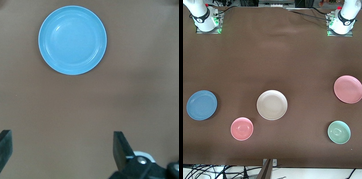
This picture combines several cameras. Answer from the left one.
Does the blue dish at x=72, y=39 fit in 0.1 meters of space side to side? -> Nope
